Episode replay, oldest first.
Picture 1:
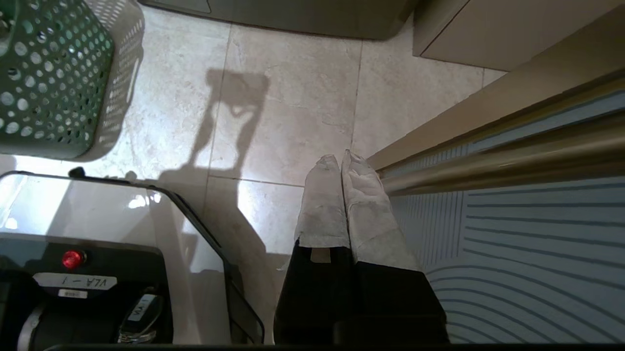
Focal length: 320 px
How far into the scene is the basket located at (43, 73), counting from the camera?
52.5 centimetres
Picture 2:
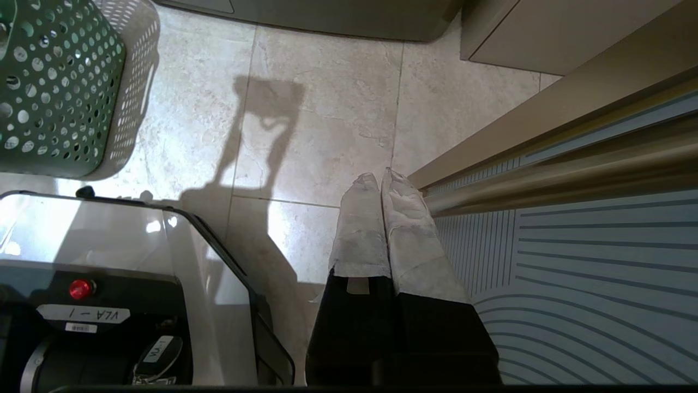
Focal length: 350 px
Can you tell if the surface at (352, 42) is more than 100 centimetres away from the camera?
no
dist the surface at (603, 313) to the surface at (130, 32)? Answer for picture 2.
93.4 centimetres
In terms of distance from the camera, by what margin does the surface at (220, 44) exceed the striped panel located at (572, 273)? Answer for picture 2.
51.3 centimetres
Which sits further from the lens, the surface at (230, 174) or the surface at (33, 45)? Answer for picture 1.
the surface at (230, 174)
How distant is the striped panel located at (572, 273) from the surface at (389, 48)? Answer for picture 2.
67.4 centimetres
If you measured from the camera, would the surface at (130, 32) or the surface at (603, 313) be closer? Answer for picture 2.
the surface at (603, 313)
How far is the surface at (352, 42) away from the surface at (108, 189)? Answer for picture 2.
61.2 centimetres
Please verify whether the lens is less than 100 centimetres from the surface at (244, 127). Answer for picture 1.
yes
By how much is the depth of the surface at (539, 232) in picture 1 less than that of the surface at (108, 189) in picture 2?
49.2 centimetres
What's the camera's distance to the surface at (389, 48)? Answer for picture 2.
79.8 centimetres
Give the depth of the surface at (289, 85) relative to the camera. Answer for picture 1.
77.9 centimetres
